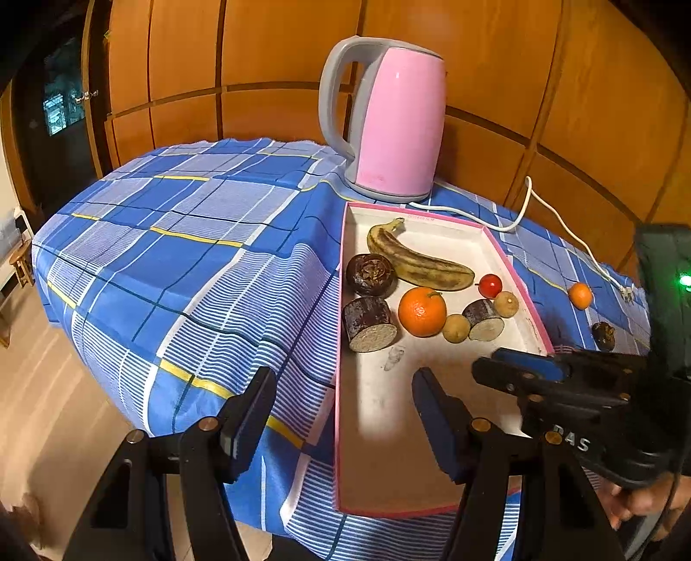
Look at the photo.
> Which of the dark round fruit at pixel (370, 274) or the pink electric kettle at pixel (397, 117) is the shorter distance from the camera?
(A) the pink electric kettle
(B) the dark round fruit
(B) the dark round fruit
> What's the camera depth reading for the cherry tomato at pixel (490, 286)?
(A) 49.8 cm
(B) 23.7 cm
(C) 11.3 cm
(B) 23.7 cm
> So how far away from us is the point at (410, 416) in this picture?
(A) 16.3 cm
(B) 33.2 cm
(A) 16.3 cm
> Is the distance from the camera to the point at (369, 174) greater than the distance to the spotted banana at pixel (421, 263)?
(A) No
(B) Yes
(B) Yes
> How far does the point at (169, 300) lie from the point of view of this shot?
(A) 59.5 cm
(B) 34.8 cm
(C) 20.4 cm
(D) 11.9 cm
(C) 20.4 cm
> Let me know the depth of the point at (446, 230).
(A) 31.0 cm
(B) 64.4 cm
(A) 31.0 cm
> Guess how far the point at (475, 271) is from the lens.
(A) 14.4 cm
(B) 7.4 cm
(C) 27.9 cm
(C) 27.9 cm
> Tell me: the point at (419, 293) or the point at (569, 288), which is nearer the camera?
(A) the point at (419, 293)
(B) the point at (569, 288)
(A) the point at (419, 293)
